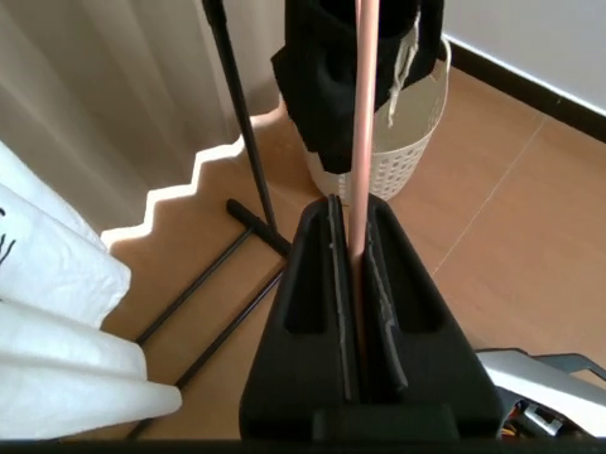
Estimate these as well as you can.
The surface at (123,112) — depth? (Unit: cm)

102.0

Next, the distance between the surface at (94,49) and the surface at (547,309). (Unit: cm)

126.6

i need the depth for the surface at (547,309)
(Unit: cm)

109.5

Need the closer of the surface at (519,294) and the surface at (83,141) to the camera.

surface at (83,141)

